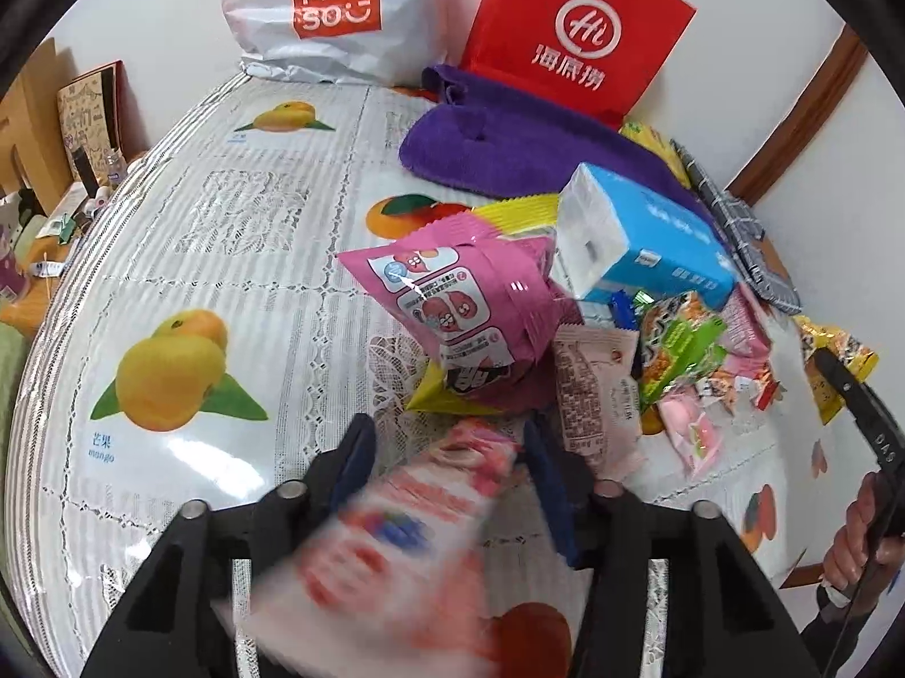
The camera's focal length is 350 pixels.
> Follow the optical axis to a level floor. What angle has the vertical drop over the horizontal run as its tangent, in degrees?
55
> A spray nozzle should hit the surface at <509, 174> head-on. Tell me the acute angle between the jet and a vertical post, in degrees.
76
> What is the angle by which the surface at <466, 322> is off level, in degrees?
49
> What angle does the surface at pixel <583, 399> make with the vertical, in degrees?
65
